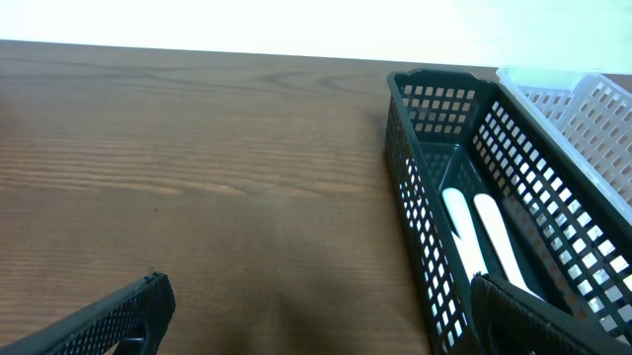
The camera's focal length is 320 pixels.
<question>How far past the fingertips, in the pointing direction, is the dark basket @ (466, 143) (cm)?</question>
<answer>29.1 centimetres.</answer>
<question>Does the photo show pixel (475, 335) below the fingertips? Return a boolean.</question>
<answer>True.</answer>
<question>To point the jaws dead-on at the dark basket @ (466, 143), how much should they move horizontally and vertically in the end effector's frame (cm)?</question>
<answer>Right: 17.9 centimetres and down: 5.9 centimetres.</answer>
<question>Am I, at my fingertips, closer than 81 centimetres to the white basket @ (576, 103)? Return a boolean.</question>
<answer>True</answer>
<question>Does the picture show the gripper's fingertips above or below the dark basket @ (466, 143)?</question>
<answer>Below.</answer>
